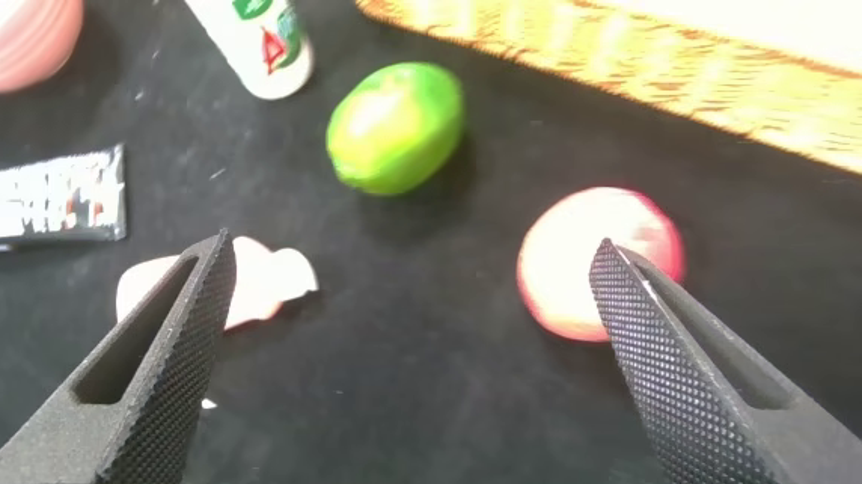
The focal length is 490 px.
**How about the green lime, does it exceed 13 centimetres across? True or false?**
False.

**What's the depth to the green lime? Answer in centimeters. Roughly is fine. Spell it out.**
Twenty-five centimetres.

